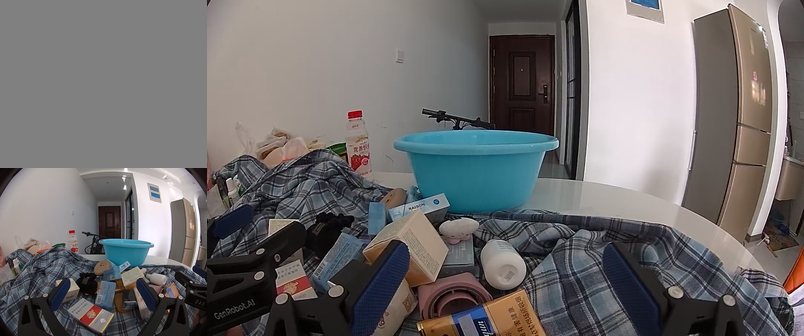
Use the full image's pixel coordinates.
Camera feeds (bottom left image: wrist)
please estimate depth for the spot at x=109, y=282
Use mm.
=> Depth: 214 millimeters.
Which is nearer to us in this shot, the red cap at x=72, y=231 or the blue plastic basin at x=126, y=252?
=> The blue plastic basin, it seems.
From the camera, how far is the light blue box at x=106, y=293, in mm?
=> It's about 189 millimeters away.
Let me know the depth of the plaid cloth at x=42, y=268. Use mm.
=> Estimated at 256 millimeters.
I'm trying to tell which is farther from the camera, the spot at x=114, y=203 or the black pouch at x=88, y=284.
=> The farther one is the spot at x=114, y=203.
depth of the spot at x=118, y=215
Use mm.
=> Roughly 3823 millimeters.
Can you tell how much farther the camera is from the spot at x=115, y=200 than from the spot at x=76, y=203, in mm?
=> Something like 1978 millimeters.
